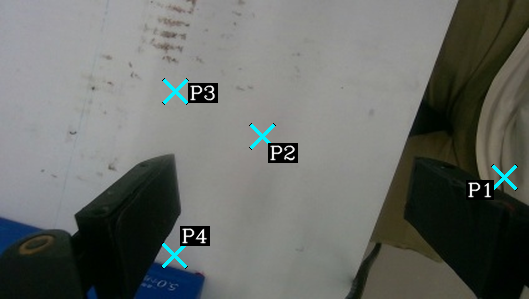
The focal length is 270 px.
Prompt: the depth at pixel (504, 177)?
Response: Pixel (504, 177) sits about 33.0 cm away.

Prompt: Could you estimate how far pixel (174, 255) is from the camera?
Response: About 27.0 cm.

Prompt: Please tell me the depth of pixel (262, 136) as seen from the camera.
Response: Looks like 25.7 cm.

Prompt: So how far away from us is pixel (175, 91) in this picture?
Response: About 25.3 cm.

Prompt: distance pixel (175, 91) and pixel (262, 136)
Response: Best guess: 9.2 cm.

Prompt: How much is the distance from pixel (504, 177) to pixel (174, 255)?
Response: It comes to 39.7 cm.

